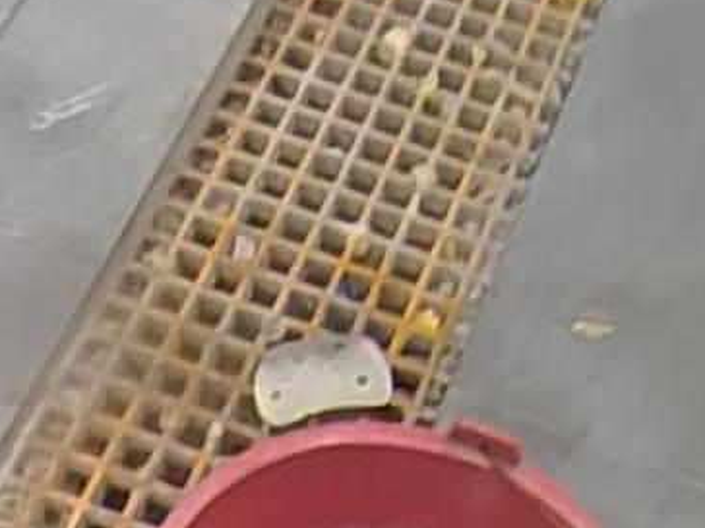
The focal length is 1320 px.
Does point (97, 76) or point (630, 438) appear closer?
point (630, 438)

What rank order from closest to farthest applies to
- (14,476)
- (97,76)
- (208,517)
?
(208,517), (14,476), (97,76)

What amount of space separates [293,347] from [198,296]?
4.26 inches

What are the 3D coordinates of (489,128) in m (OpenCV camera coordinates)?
(0.138, -0.136, 1.330)

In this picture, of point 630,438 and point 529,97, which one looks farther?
point 529,97

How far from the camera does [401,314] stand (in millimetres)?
1234

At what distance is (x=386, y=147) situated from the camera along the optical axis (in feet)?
4.338

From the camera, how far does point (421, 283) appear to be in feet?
4.110

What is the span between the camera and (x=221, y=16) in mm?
1410

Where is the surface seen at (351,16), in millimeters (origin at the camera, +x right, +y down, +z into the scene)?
(0, -255, 1381)

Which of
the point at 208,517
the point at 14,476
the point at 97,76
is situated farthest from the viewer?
the point at 97,76

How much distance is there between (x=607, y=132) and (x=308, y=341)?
0.374 m

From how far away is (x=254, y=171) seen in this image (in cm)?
131.5

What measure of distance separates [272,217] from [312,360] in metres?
0.167

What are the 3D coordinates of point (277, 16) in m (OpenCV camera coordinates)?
(-0.077, -0.257, 1.393)

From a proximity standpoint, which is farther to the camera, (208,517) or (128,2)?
(128,2)

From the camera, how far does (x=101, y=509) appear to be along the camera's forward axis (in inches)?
44.97

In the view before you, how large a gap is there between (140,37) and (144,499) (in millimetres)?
488

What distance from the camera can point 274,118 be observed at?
4.394 ft

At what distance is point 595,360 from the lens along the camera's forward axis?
1208 mm

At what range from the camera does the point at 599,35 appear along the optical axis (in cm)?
138.4

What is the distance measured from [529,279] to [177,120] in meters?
0.383

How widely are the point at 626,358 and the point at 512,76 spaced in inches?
12.99
